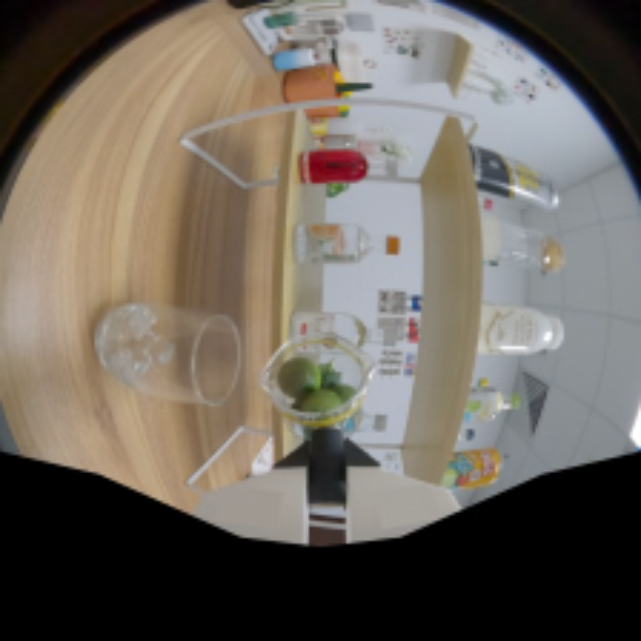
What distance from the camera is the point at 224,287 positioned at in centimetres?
39.2

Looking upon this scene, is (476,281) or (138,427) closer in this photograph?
(476,281)

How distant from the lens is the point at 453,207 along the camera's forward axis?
0.690ft

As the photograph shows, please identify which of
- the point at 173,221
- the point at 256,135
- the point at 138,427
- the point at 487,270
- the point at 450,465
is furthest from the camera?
the point at 487,270

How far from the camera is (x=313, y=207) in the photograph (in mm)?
297

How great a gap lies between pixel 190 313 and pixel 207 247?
8.97 inches

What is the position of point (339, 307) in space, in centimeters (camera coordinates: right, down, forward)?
(15.1, -12.0, 204.0)

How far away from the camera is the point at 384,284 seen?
196.0cm

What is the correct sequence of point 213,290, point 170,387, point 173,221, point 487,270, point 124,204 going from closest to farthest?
point 170,387
point 124,204
point 173,221
point 213,290
point 487,270

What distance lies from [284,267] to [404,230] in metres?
1.96

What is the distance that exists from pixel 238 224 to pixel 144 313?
1.044 ft

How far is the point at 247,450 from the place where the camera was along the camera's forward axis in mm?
488

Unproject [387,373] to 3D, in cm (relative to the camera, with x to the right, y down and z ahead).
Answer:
(56.8, 43.4, 203.8)

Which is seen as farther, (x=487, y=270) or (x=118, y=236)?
(x=487, y=270)

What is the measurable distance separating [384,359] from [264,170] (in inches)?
70.99

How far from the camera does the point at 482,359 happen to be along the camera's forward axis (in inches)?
74.36

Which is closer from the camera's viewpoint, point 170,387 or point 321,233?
point 170,387

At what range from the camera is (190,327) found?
0.13 meters

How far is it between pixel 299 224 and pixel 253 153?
0.33m

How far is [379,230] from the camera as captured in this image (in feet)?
6.28

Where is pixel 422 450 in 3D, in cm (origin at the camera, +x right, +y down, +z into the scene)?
(13.1, 16.6, 27.3)

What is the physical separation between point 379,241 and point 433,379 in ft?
0.57

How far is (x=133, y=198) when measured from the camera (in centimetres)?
17.5
